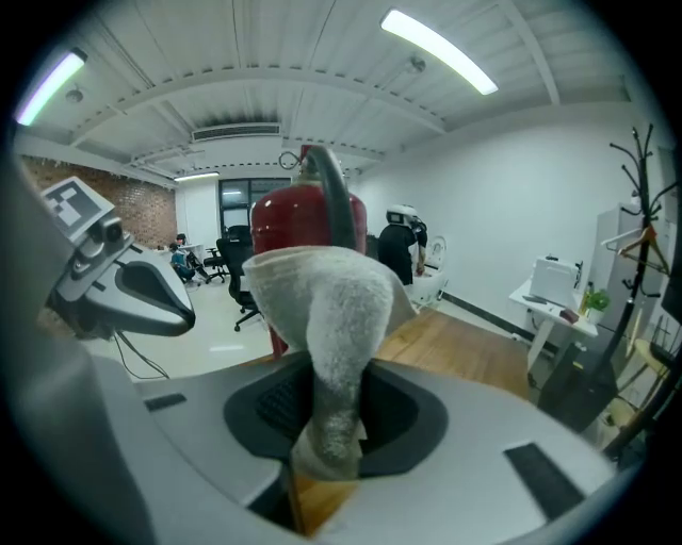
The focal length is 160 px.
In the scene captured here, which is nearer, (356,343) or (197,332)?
(356,343)

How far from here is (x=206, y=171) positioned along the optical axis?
3100 mm

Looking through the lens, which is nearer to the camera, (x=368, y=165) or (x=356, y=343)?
(x=356, y=343)

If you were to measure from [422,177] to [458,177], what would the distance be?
74.2cm

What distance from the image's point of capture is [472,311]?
189.2cm

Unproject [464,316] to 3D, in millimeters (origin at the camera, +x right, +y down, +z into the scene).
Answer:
(1719, 646, 1853)

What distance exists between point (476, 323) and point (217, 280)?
186.82 inches

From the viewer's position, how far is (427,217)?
251.4 cm

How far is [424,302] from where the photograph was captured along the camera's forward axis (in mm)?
2299

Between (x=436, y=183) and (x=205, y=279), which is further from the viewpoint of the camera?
(x=205, y=279)

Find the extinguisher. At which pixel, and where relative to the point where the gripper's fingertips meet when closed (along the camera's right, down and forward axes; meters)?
[289,225], offset (-0.034, -0.090, 0.020)

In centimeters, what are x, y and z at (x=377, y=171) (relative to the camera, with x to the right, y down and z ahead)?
(96.6, -247.5, 363.8)

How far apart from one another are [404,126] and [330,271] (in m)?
3.403

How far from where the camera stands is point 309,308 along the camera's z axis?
8.9 cm

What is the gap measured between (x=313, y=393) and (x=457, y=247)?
106.07 inches

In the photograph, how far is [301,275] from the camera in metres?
0.093

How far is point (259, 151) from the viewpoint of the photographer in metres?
2.916

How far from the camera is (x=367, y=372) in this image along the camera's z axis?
0.074 m

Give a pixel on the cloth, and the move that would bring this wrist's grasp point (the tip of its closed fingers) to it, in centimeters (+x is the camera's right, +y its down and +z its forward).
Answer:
(331, 310), offset (0.3, -3.3, -3.0)
